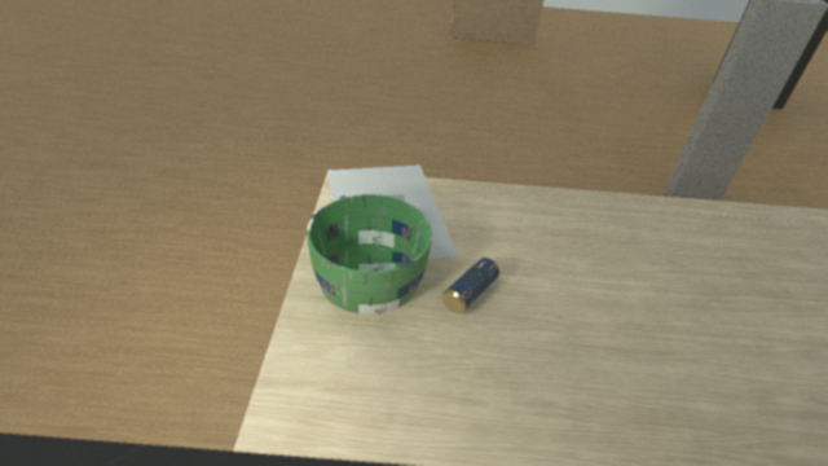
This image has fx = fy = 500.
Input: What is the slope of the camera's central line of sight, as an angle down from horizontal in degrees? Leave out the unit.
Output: 39
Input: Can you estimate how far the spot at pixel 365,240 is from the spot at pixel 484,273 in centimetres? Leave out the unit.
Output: 27.7
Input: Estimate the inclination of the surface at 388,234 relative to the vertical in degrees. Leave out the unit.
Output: 11
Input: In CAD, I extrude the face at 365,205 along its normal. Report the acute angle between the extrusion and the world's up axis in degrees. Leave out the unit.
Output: 88
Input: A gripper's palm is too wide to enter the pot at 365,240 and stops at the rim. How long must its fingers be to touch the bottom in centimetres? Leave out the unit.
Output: 11.8
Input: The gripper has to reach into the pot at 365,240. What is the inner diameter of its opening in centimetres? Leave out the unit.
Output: 22.6
